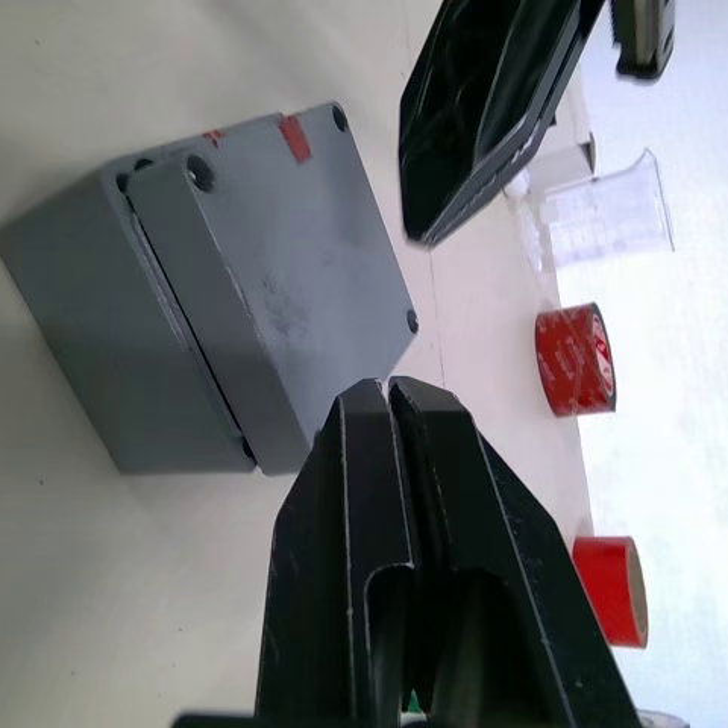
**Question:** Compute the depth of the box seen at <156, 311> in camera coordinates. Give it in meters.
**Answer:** Roughly 0.12 m.

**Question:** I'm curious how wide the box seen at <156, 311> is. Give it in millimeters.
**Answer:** My estimate is 92 mm.

